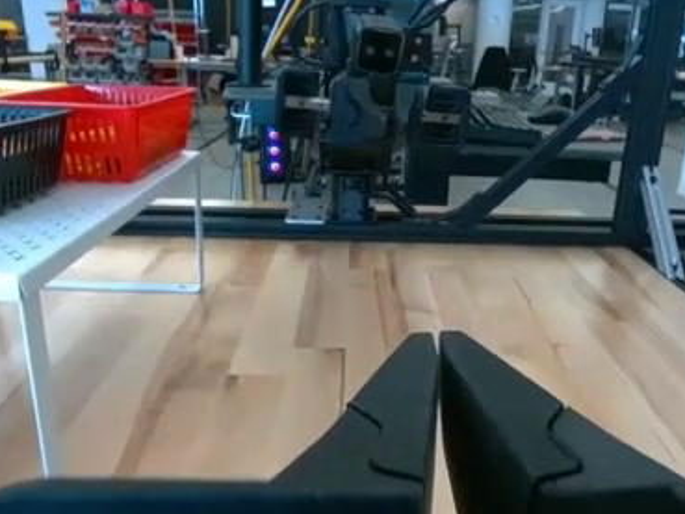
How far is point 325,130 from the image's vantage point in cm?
57.5

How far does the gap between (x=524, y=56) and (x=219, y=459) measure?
3.391 meters

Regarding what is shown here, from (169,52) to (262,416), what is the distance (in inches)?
138.32

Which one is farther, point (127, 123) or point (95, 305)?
point (95, 305)

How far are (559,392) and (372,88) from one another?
0.313m

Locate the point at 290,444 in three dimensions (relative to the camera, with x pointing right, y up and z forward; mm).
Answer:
(-31, -116, 376)

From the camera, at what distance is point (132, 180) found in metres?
0.438

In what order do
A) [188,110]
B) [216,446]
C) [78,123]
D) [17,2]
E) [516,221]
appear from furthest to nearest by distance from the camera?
1. [17,2]
2. [516,221]
3. [188,110]
4. [78,123]
5. [216,446]

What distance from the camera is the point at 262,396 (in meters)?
0.426

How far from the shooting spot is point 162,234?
756 mm

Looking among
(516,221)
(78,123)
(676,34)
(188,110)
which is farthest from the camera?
(516,221)

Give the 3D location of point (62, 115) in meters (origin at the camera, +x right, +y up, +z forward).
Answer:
(-0.181, 0.092, 0.401)

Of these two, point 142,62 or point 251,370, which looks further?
point 142,62

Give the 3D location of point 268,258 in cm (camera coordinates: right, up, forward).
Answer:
(-8.2, -0.2, 68.6)

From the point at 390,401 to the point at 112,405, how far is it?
385mm

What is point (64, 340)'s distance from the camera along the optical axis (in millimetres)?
503

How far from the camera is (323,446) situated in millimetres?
65

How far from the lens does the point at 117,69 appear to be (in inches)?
137.98

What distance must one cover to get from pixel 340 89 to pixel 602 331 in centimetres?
32.0

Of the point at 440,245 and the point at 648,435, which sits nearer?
the point at 648,435

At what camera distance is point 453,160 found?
42.42 inches

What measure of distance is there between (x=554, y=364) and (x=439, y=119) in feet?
0.846

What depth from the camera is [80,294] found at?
59.1 centimetres
